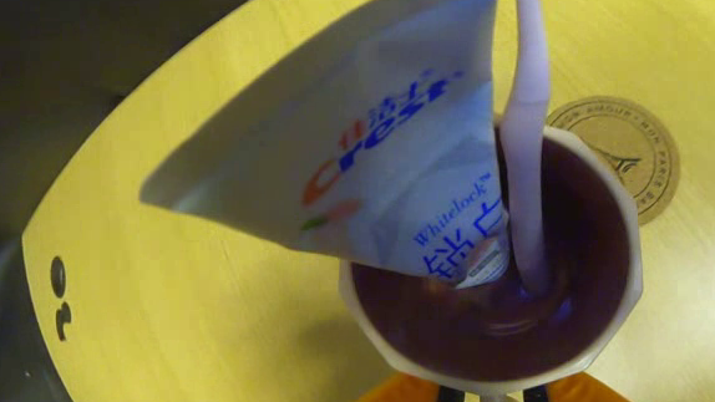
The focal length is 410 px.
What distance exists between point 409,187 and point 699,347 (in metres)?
0.215

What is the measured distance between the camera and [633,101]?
0.194m

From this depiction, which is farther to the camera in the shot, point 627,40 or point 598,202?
point 627,40

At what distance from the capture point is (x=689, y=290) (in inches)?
6.19

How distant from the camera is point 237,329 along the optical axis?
260 mm

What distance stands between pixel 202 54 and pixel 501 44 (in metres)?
0.288

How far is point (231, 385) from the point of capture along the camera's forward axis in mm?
252

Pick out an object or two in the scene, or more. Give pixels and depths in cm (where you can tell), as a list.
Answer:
- beige paper cup (492, 288)
- round cork coaster (629, 144): 18.9 cm

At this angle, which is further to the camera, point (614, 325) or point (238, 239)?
point (238, 239)

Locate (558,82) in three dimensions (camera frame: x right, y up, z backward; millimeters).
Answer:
(122, 85, -215)

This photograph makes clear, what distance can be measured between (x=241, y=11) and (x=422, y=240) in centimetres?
38.3

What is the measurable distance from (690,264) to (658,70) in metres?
0.148

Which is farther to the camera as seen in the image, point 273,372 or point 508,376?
point 273,372

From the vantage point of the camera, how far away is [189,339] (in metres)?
0.274

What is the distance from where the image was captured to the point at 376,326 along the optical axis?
94 mm

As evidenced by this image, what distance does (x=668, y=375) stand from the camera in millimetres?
150

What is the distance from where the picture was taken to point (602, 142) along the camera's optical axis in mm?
195

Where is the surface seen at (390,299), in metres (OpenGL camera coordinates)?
(0.007, -0.029, -0.102)
